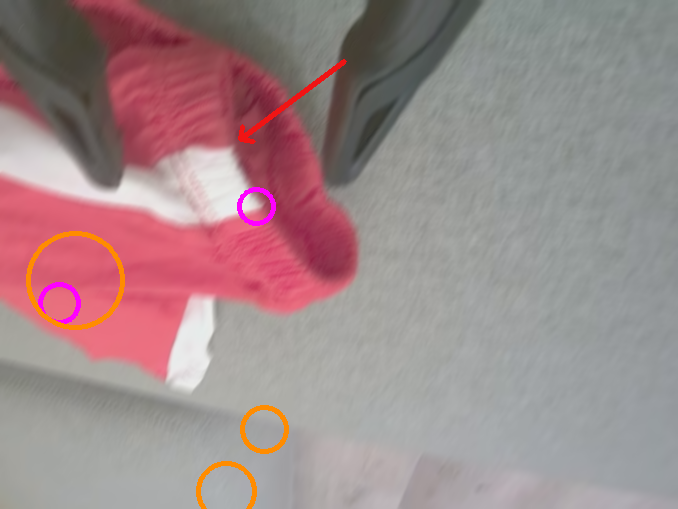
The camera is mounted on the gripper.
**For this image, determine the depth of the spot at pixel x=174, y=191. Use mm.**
126

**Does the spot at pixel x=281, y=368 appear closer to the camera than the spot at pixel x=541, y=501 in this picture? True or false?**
True

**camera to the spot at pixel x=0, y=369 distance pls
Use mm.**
521

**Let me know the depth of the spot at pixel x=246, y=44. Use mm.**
154

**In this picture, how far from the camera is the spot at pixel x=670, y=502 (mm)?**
1164

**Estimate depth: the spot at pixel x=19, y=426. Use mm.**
536

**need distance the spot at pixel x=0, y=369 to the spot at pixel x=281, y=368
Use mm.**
420

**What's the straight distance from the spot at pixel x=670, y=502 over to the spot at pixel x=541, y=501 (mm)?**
235

